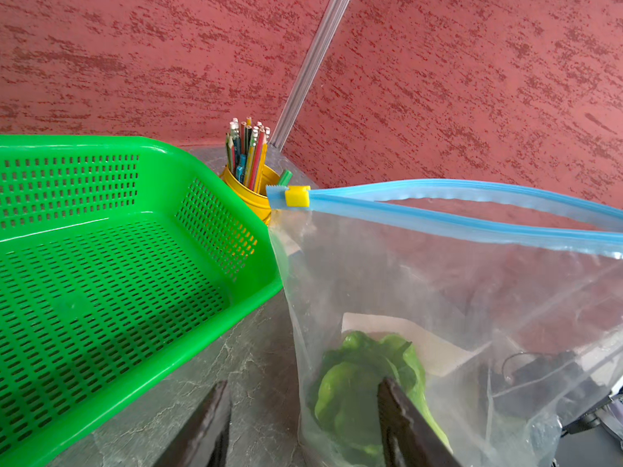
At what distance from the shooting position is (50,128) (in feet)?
1.309

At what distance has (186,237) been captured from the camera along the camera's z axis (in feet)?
1.316

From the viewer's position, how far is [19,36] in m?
0.315

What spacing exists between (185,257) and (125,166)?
132mm

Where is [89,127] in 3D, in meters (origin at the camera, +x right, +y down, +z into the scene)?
(-0.358, -0.159, 0.438)

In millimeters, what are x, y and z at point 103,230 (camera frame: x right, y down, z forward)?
(-264, -4, 345)

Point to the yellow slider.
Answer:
(297,197)

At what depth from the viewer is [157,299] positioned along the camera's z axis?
12.58 inches

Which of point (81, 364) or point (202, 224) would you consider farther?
point (202, 224)

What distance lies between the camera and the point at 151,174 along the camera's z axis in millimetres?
379

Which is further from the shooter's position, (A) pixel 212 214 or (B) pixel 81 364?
(A) pixel 212 214

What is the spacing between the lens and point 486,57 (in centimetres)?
61.7

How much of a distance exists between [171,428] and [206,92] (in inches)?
21.74

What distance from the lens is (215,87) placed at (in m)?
0.580

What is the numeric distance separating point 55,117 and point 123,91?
10.0 cm

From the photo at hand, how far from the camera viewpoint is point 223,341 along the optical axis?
33.2 centimetres

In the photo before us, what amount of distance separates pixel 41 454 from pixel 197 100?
568mm
